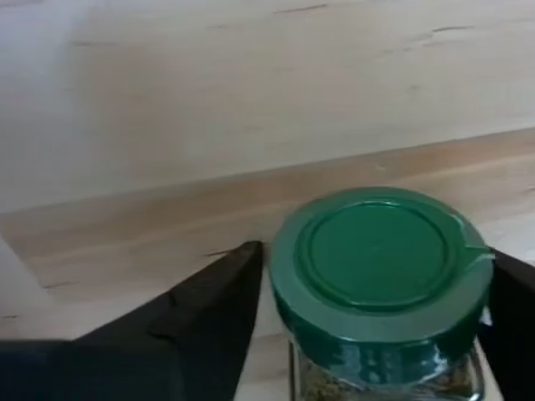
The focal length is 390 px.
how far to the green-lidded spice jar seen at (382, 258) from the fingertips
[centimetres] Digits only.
3.2
